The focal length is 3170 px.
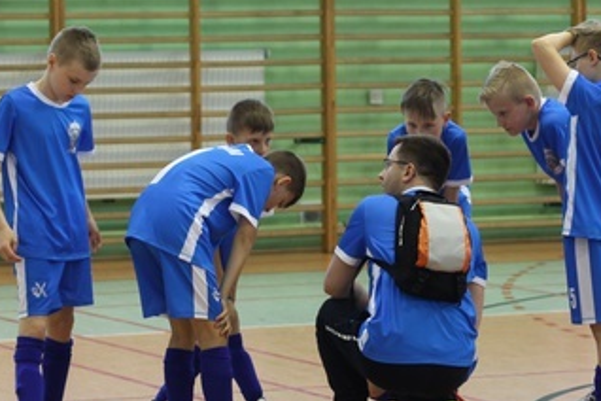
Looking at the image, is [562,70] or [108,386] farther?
[108,386]

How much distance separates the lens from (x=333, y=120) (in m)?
22.7

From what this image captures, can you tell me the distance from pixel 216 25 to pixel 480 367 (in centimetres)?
990

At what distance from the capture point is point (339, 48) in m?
23.4

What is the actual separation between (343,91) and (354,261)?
13.7m

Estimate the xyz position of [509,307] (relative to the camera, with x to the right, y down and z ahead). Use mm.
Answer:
(1114, 570, 16907)

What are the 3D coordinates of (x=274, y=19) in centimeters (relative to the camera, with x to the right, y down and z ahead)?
(-19, -131, 2309)

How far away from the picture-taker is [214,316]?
9608 millimetres

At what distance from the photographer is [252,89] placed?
74.5 feet

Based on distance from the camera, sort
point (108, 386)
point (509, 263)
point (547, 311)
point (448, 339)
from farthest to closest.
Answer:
1. point (509, 263)
2. point (547, 311)
3. point (108, 386)
4. point (448, 339)

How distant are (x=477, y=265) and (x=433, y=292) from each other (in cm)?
50

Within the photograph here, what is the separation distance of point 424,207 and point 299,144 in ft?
43.7

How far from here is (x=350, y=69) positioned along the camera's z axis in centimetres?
2339

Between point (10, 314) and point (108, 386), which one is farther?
point (10, 314)

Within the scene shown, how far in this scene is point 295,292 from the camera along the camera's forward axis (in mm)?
18469

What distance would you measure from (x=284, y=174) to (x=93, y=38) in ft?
2.55

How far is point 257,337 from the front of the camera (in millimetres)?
14913

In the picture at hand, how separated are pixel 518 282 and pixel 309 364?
5.75 metres

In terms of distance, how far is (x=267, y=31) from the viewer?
23.0 m

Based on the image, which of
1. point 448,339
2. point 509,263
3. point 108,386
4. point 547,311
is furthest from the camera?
point 509,263

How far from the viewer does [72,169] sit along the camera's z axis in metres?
10.2

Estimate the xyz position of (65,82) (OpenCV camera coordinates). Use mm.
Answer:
(-742, -372, 10013)

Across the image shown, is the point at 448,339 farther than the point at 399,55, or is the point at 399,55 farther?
the point at 399,55
